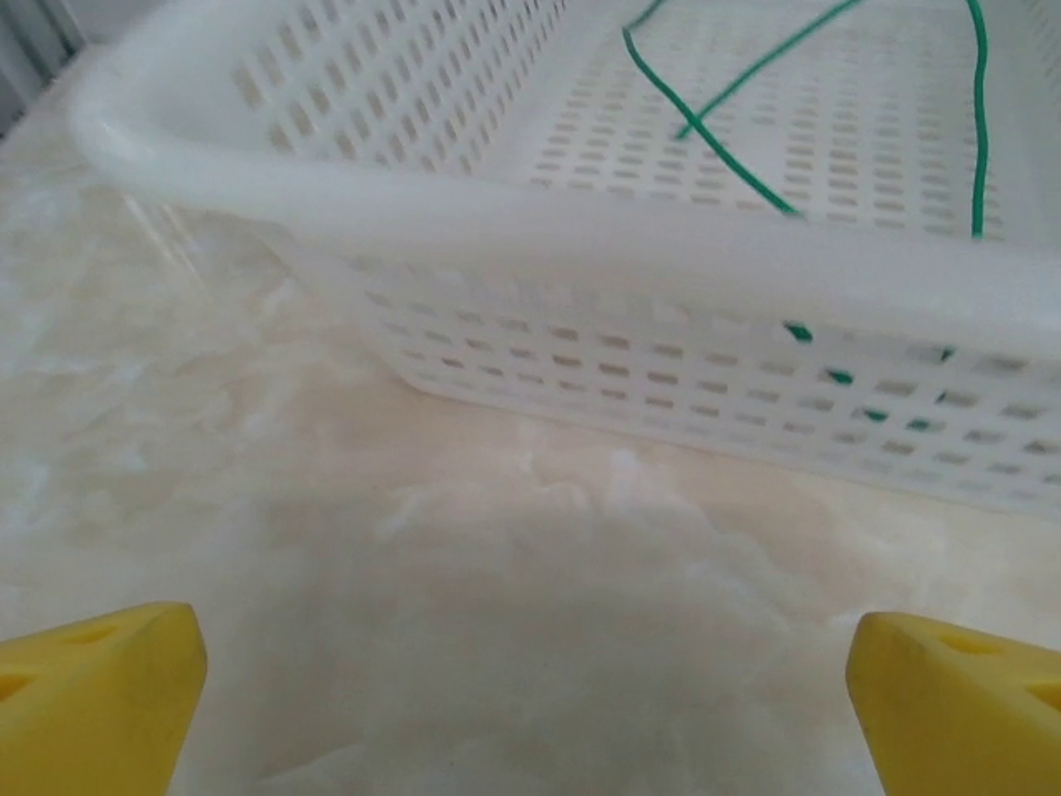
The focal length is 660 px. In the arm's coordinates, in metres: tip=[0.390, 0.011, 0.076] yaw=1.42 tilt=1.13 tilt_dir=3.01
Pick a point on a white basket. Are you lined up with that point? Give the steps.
White basket: pixel (498, 199)
Going straight down, the gripper lands at: (537, 738)
Offset right in the picture ~ -0.002 m
Offset up in the picture ~ 0.045 m
Picture right, in the arm's axes = (cos(yaw), sin(yaw)) = (cos(1.42), sin(1.42)) = (0.150, 0.989)
Picture up, in the arm's axes = (-sin(yaw), cos(yaw)) = (-0.989, 0.150)
Move = offset right * picture right + offset up * picture up = -0.002 * (0.150, 0.989) + 0.045 * (-0.989, 0.150) = (-0.045, 0.005) m
New position = tip + move = (0.390, 0.011) + (-0.045, 0.005) = (0.345, 0.016) m
Length of the move = sqrt((-0.045)**2 + 0.005**2) = 0.045 m
Lined up (within 0.02 m)? 0.045 >= 0.02, so no
